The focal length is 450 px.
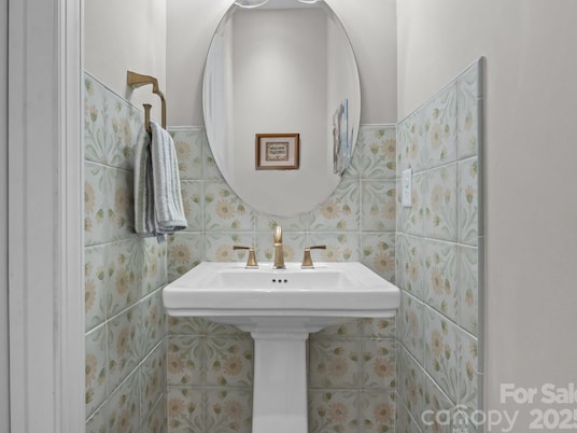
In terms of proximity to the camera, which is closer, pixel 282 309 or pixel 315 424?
pixel 282 309

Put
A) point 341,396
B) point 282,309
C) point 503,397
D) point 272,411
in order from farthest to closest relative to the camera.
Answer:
1. point 341,396
2. point 272,411
3. point 282,309
4. point 503,397

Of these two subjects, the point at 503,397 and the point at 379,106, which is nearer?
the point at 503,397

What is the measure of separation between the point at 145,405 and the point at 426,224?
107 centimetres

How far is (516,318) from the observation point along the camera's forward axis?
855 mm

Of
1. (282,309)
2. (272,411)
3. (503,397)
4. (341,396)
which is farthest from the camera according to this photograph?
(341,396)

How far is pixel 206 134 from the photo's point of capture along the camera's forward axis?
173cm

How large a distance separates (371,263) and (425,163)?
506mm

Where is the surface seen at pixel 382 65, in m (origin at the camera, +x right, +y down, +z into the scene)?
(0.36, -0.58, 1.75)

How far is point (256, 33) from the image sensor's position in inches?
68.5

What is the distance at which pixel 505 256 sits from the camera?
2.95 feet

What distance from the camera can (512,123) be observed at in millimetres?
871

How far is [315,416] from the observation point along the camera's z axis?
1.72 meters

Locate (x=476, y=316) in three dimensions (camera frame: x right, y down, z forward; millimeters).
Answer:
(407, 217, 1003)

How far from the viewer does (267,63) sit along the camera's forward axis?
1734 mm

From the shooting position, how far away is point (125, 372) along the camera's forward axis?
4.27ft

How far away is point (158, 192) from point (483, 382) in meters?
0.95

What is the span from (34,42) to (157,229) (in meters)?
0.58

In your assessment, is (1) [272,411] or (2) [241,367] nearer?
(1) [272,411]

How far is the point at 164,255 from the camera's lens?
1.70 meters

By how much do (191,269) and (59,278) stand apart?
2.43 ft

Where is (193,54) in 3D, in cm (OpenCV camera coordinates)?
(-37, -63, 175)

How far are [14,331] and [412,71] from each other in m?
1.38
